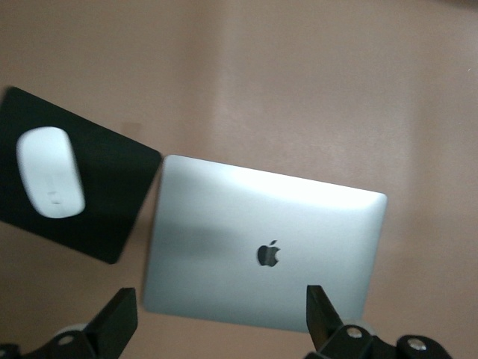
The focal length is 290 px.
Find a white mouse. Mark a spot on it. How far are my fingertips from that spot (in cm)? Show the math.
Where the fingertips would meet: at (223, 292), depth ≈ 16.4 cm
White mouse: at (49, 182), depth ≈ 34.4 cm
Ahead = object depth - fingertip depth = 34.4 - 16.4 = 18.0 cm
Right of the fingertips ≈ -21.9 cm
Down from the fingertips ≈ -6.3 cm
Distance = sqrt(ahead^2 + right^2 + down^2) = sqrt(18.0^2 + (-21.9)^2 + (-6.3)^2) = 29.0 cm
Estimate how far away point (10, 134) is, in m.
0.355
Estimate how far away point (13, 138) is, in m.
0.356
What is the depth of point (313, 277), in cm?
39.8
